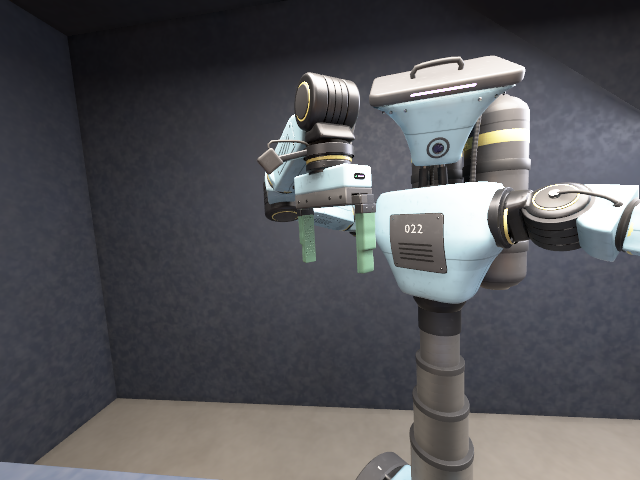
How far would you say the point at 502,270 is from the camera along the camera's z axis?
0.65 m

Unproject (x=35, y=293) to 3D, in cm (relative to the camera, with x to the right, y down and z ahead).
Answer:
(-159.6, 30.0, 147.9)

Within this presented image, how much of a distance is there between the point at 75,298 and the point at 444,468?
214.9cm

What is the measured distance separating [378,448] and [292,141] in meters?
1.69

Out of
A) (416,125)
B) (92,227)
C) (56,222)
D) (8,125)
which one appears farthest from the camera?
(92,227)

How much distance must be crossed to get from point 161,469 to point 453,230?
1826 millimetres

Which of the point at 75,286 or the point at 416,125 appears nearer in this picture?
the point at 416,125

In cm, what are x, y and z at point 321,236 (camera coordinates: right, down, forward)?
(0.9, -2.2, 163.2)

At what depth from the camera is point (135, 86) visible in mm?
1681

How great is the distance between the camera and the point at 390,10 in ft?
4.77

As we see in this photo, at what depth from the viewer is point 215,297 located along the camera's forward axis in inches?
69.44

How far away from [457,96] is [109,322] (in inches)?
94.75

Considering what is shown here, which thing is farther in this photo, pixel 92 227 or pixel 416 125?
pixel 92 227

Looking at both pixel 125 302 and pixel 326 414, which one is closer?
pixel 326 414

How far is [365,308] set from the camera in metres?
1.64

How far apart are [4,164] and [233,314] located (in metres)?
1.44

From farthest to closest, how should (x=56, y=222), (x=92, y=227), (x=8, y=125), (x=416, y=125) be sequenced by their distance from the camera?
1. (x=92, y=227)
2. (x=56, y=222)
3. (x=8, y=125)
4. (x=416, y=125)

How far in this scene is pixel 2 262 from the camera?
1.35 metres

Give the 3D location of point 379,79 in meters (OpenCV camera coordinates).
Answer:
(0.147, -0.397, 0.652)

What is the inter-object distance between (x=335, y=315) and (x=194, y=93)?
164.3cm

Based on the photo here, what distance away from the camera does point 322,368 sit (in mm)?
1721

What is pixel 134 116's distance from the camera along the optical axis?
5.587ft

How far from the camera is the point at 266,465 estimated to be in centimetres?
135.7
